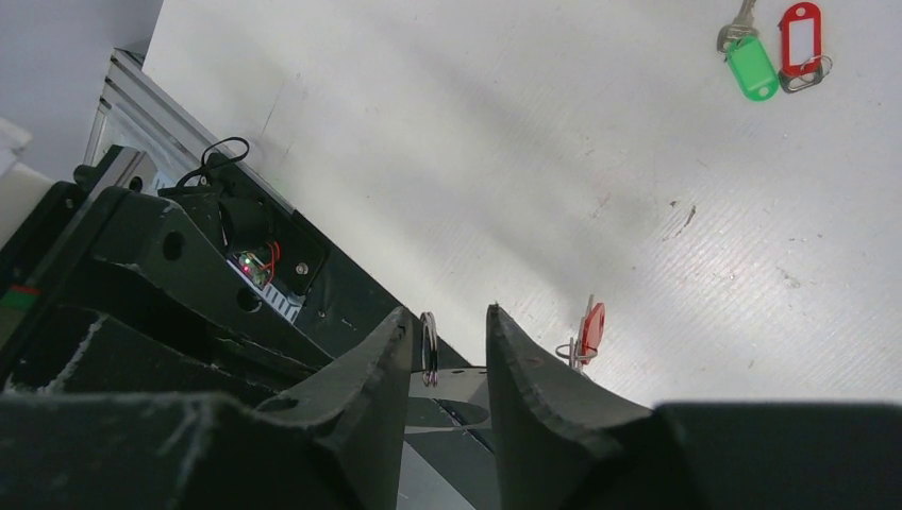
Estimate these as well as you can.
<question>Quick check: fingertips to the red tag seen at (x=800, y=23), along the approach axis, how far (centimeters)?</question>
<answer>24.4 centimetres.</answer>
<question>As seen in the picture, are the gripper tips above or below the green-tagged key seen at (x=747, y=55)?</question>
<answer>Below.</answer>
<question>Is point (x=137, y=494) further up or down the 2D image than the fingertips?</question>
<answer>Down.</answer>
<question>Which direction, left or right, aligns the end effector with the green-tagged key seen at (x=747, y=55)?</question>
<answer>Right.</answer>
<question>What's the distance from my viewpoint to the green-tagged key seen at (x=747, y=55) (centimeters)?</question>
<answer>32.7 centimetres.</answer>
